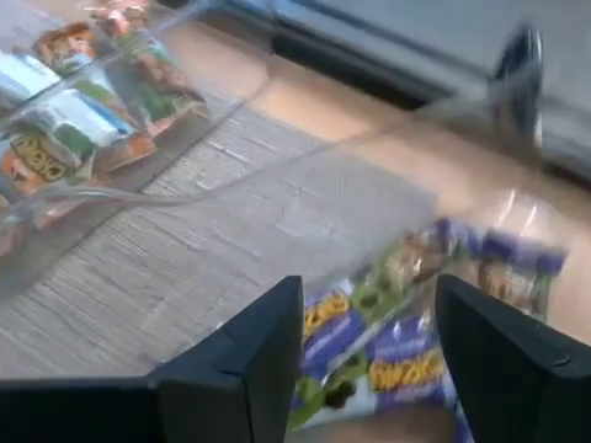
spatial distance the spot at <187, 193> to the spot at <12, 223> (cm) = 8.5
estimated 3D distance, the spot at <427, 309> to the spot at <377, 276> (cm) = 2.6
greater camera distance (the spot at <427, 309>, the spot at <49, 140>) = spot at <49, 140>
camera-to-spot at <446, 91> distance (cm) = 26.9
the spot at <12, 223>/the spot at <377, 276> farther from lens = spot at <12, 223>
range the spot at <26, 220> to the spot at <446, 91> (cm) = 26.3
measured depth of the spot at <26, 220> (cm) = 21.3
